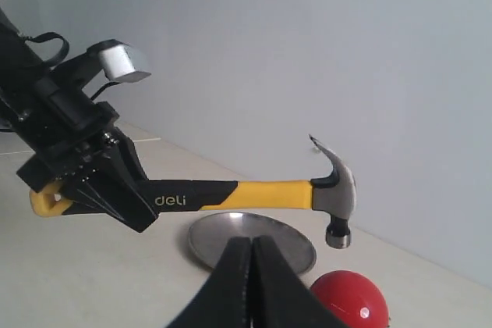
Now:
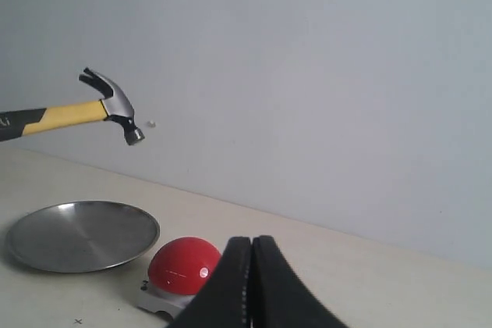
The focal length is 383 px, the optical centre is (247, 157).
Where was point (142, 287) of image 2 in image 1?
hidden
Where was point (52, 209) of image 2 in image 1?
[224, 215]
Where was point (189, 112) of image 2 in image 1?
[359, 142]
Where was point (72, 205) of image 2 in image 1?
[241, 215]
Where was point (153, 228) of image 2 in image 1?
[310, 253]
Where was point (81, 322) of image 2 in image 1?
hidden
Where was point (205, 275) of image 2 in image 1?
[366, 316]
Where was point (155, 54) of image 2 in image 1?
[333, 83]
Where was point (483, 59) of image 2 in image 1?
out of view
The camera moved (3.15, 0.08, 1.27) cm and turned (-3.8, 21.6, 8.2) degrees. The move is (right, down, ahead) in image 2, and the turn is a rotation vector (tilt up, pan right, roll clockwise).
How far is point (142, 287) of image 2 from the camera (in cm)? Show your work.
Match in image 1: hidden, so can't triangulate
Depth by eye ≈ 45.1 cm
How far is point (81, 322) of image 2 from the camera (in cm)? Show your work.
Match in image 1: hidden, so can't triangulate
Depth by eye ≈ 41.8 cm
